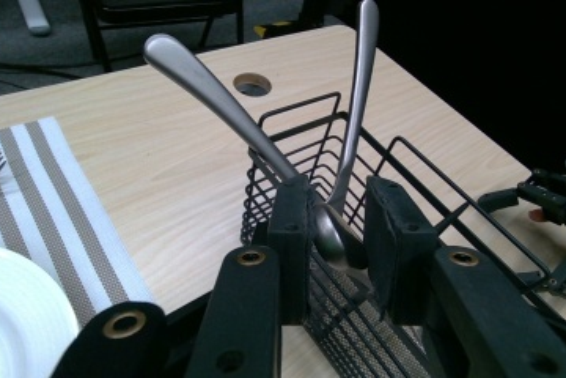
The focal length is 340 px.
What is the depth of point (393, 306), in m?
0.081
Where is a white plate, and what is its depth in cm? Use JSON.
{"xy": [7, 307], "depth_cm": 21.4}
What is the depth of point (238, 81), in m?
0.438
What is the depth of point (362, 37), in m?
0.216
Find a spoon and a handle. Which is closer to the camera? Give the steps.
Spoon: at (357, 101), depth ≈ 22.2 cm
Handle: at (205, 84), depth ≈ 17.1 cm
Depths: 17.1 < 22.2
Closer: handle
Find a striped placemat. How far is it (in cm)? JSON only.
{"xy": [63, 205], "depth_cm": 29.0}
